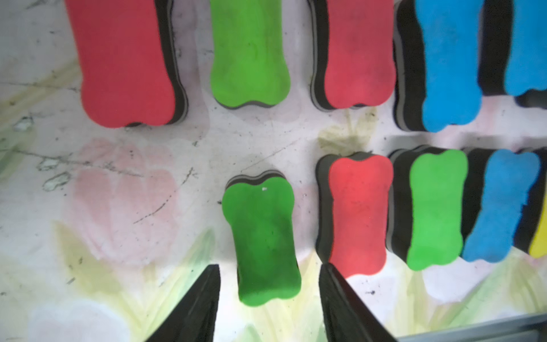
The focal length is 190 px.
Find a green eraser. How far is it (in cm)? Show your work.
Location: (263, 236)
Endpoints: (234, 243), (293, 232)
Apparent span = sqrt((293 - 234)^2 + (243 - 232)^2) = 60 px
Physical span: about 3.3 cm
Depth = focal length * physical span / apparent span = 190 * 3.3 / 60 = 10.4 cm
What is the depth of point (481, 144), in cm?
13.7
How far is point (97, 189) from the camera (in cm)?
10.8
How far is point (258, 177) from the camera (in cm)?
11.6
